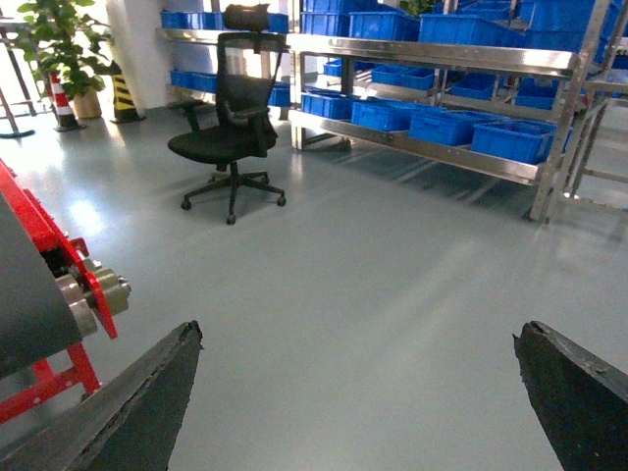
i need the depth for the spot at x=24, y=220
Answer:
About 24.3 inches.
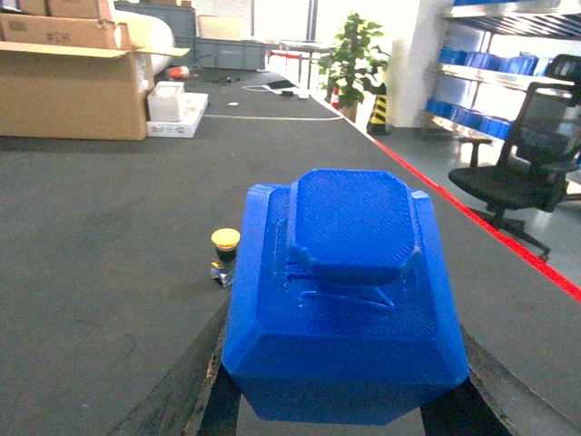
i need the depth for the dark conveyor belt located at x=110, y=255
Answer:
About 22.9 inches.
